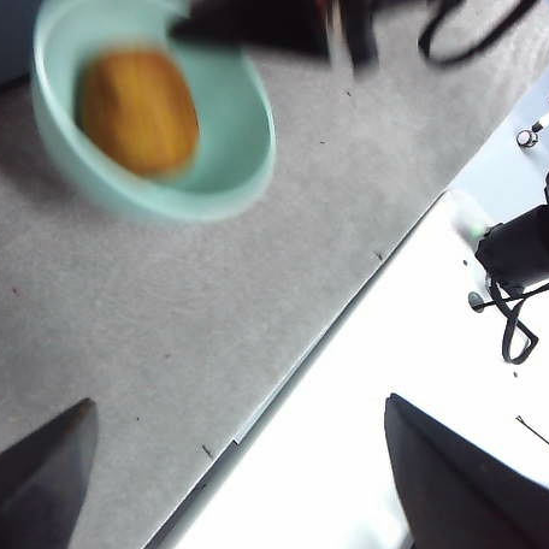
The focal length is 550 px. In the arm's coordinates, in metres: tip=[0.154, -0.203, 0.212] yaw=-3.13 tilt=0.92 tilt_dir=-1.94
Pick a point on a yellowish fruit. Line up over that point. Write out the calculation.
Yellowish fruit: at (139, 111)
Spot straight below the gripper: (80, 496)
Error right in the picture ≈ -0.008 m (measured parallel to the ground, though from here the point appears right of the landing spot)
Error up in the picture ≈ 0.188 m
Picture right, in the arm's axes = (cos(yaw), sin(yaw)) = (cos(-3.13), sin(-3.13)) = (-1.000, -0.012)
Picture up, in the arm's axes = (-sin(yaw), cos(yaw)) = (0.012, -1.000)
Move = error right · picture right + error up · picture up = -0.008 · (-1.000, -0.012) + 0.188 · (0.012, -1.000) = (0.010, -0.188) m
New position = tip + move = (0.154, -0.203) + (0.010, -0.188) = (0.164, -0.391) m
Distance to move = √(0.010² + (-0.188)²) = 0.188 m
Lined up before the move (within 0.02 m)? 0.188 ≥ 0.02, so no
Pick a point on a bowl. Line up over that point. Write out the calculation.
Bowl: at (246, 159)
Spot straight below the gripper: (80, 496)
Error right in the picture ≈ 0.061 m
Error up in the picture ≈ 0.187 m
Picture right, in the arm's axes = (cos(yaw), sin(yaw)) = (cos(-3.13), sin(-3.13)) = (-1.000, -0.012)
Picture up, in the arm's axes = (-sin(yaw), cos(yaw)) = (0.012, -1.000)
Move = error right · picture right + error up · picture up = 0.061 · (-1.000, -0.012) + 0.187 · (0.012, -1.000) = (-0.059, -0.188) m
New position = tip + move = (0.154, -0.203) + (-0.059, -0.188) = (0.095, -0.391) m
Distance to move = √((-0.059)² + (-0.188)²) = 0.197 m
Lined up before the move (within 0.02 m)? 0.197 ≥ 0.02, so no
